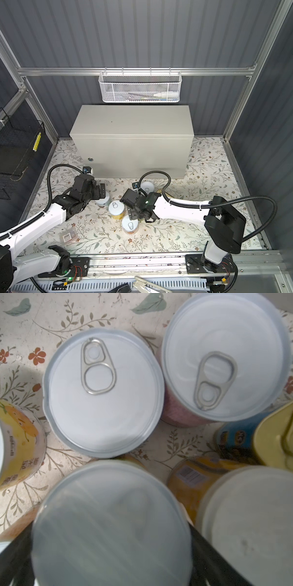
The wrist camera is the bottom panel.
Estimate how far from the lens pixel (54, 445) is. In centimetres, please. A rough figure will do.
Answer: 15 centimetres.
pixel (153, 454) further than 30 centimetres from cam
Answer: Nope.
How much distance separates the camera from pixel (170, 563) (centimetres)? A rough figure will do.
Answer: 7 centimetres.
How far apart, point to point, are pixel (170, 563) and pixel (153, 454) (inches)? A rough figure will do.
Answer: 4 inches.
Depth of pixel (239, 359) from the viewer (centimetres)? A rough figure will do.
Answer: 11 centimetres.
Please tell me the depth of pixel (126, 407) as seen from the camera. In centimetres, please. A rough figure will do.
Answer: 10 centimetres.
